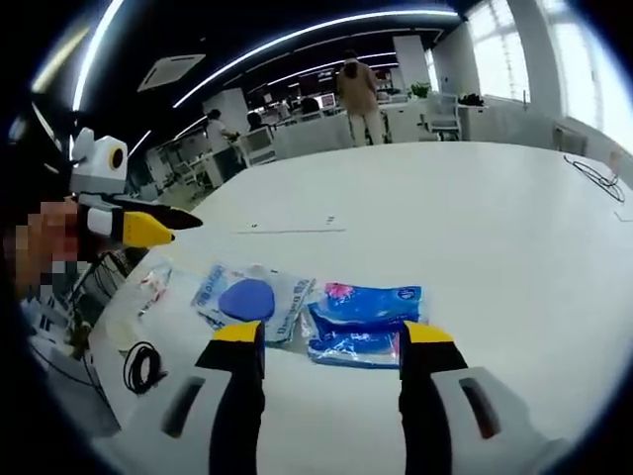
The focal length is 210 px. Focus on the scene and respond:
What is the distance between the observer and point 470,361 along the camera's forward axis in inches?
5.91

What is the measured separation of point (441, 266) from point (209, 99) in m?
6.014

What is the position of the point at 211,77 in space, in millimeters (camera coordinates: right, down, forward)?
(-2478, -3249, 2990)

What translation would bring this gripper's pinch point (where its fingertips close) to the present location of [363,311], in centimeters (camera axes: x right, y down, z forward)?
(3.0, 3.9, 10.2)

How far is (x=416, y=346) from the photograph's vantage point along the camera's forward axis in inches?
2.85

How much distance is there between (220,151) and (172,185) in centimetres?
216.4

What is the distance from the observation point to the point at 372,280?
0.285 m

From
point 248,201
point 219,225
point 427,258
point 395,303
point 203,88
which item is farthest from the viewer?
point 203,88

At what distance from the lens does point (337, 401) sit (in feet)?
0.527

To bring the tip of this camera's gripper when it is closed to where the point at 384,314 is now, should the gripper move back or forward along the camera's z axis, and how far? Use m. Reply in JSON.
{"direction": "forward", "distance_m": 0.082}

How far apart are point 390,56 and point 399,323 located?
6021 millimetres

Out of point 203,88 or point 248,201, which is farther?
point 203,88

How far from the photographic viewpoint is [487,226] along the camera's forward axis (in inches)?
11.78

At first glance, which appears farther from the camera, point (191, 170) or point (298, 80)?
point (191, 170)

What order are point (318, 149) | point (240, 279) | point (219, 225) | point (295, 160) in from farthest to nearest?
point (318, 149), point (295, 160), point (219, 225), point (240, 279)

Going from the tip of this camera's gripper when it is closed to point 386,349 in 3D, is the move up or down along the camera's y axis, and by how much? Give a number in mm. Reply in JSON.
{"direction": "down", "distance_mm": 72}

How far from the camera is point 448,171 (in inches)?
19.75

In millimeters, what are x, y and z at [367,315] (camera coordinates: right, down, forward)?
(45, 95, 220)

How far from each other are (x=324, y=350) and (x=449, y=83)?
5.857 m

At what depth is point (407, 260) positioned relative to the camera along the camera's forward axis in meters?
0.296

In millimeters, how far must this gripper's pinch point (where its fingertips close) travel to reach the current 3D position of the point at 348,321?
97

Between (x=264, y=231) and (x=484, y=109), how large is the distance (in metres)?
3.155

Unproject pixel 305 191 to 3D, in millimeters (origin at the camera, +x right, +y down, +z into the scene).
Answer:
(-67, -115, 602)

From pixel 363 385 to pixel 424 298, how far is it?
0.132m

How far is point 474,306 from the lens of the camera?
0.201 meters

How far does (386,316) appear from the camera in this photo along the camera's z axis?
0.674 feet

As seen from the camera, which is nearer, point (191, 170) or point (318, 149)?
point (318, 149)
